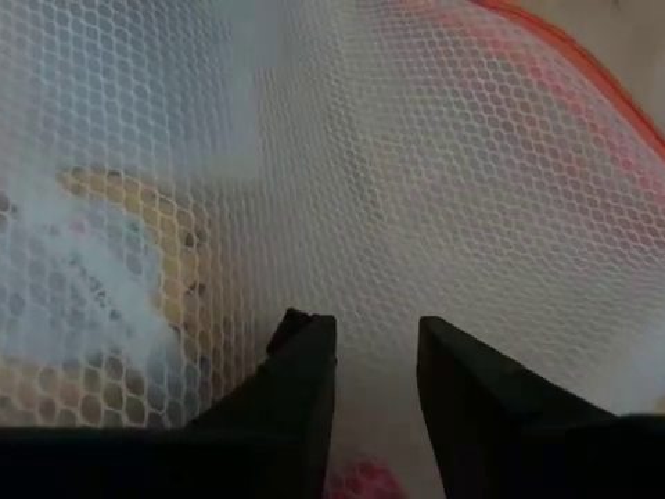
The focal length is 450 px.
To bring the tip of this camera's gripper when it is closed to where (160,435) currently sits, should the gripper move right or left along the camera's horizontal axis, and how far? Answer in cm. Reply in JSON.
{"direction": "left", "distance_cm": 2.1}

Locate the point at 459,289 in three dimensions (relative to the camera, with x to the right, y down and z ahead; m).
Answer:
(0.039, 0.012, 0.139)

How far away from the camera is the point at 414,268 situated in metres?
0.138

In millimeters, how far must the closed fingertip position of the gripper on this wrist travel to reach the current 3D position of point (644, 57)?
211

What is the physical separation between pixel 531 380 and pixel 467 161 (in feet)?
0.326

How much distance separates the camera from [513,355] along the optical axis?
13.4 centimetres

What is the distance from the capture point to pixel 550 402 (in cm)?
6.1

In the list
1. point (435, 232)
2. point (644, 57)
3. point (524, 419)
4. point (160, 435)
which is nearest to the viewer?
point (160, 435)

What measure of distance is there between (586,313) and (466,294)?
38mm

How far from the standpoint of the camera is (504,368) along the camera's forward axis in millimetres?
72

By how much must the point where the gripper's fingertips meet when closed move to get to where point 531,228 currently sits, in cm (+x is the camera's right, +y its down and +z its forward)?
(5.7, -2.7, 3.9)

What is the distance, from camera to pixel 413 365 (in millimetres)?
125

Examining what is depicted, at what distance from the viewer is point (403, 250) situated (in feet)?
0.457

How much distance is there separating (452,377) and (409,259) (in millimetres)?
65

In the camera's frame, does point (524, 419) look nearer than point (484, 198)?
Yes

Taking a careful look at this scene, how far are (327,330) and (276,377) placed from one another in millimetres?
24

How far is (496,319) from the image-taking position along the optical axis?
138mm

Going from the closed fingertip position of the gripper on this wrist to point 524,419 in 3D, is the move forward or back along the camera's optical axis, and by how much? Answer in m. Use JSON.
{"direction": "back", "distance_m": 0.052}

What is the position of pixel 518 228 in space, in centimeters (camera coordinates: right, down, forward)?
(6.1, -0.7, 14.8)

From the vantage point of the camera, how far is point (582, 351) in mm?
136

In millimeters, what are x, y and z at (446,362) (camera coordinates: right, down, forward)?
(20, 20, 79)

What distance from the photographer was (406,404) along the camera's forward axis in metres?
0.120

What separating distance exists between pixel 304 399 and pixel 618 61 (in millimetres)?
232

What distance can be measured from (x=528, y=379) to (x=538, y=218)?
0.309 feet

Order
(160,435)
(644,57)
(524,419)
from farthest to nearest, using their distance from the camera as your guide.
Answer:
(644,57)
(524,419)
(160,435)

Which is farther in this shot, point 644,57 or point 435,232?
point 644,57

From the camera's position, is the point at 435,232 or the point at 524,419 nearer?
the point at 524,419
